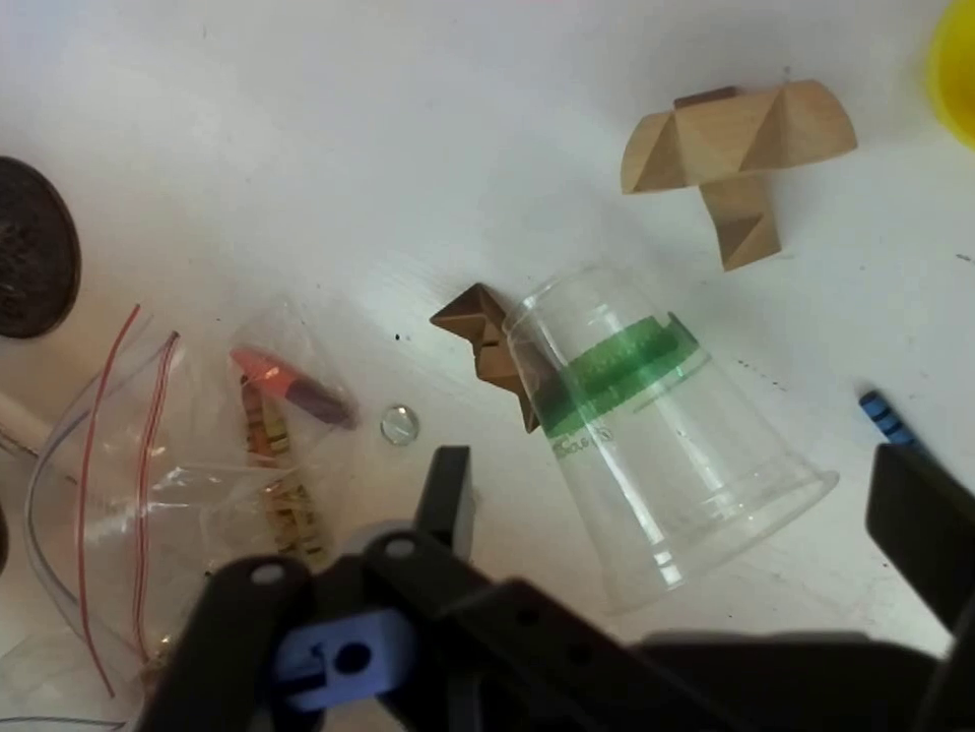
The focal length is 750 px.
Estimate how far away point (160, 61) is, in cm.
34.8
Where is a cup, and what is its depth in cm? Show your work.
Pixel: (690, 481)
Opposite edges: (579, 271), (730, 556)
Size in the image = √((730 - 579)² + (556 - 271)²) = 323 px
Real size ≈ 13.3 cm
Depth = focal length × real size / size in the image = 750 × 13.3 / 323 = 30.9 cm
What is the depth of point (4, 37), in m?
0.373
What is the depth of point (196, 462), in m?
0.273
